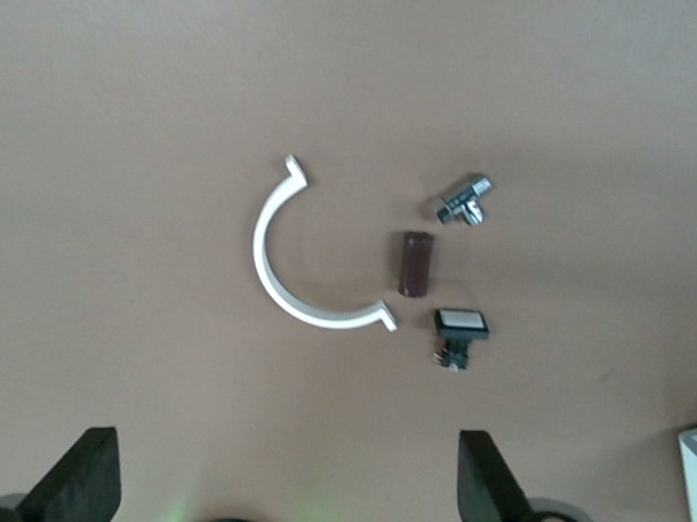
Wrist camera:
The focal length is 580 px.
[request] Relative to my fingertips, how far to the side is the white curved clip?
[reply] Right by 6 cm.
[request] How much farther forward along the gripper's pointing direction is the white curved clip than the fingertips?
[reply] ~42 cm.
